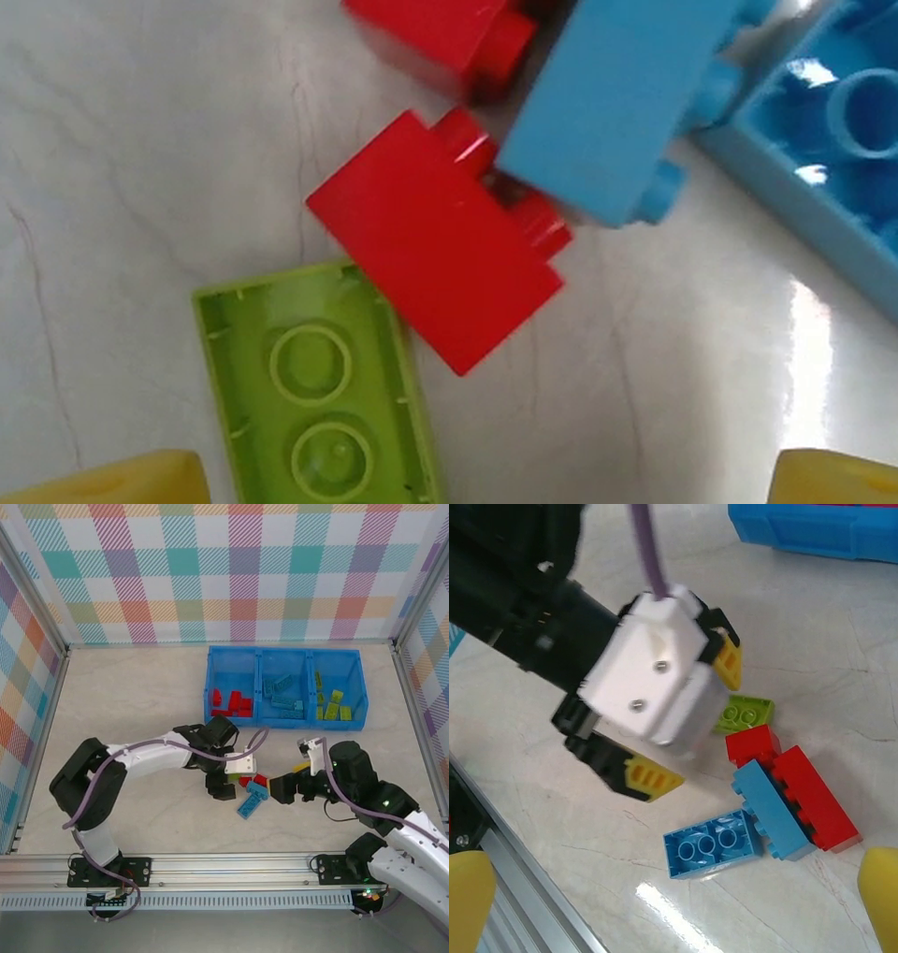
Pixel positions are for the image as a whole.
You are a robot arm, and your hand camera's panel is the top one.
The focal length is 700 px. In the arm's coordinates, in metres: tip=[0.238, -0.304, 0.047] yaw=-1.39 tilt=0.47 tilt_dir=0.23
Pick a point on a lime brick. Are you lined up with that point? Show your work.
Lime brick: pixel (326, 479)
Spot straight below the gripper: (492, 426)
Gap right in the image ≈ -0.028 m
Gap up in the image ≈ -0.006 m
Image right, in the arm's axes = (cos(yaw), sin(yaw)) = (cos(-1.39), sin(-1.39)) = (0.180, -0.984)
Image up, in the arm's axes = (-sin(yaw), cos(yaw)) = (0.984, 0.180)
Move = gap right · image right + gap up · image up = -0.028 · (0.180, -0.984) + (-0.006) · (0.984, 0.180) = (-0.011, 0.026) m
Goal = tip + move = (0.238, -0.304) + (-0.011, 0.026) = (0.227, -0.278) m
Distance to move = √((-0.011)² + 0.026²) = 0.028 m
Lined up (within 0.02 m)? 0.028 ≥ 0.02, so no
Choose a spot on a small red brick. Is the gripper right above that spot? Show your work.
Small red brick: pixel (437, 241)
Spot straight below the gripper: (492, 426)
Gap right in the image ≈ -0.007 m
Gap up in the image ≈ 0.034 m
Image right, in the arm's axes = (cos(yaw), sin(yaw)) = (cos(-1.39), sin(-1.39)) = (0.180, -0.984)
Image up, in the arm's axes = (-sin(yaw), cos(yaw)) = (0.984, 0.180)
Move = gap right · image right + gap up · image up = -0.007 · (0.180, -0.984) + 0.034 · (0.984, 0.180) = (0.032, 0.013) m
Goal = tip + move = (0.238, -0.304) + (0.032, 0.013) = (0.270, -0.291) m
Distance to move = √(0.032² + 0.013²) = 0.035 m
Lined up (within 0.02 m)? 0.035 ≥ 0.02, so no
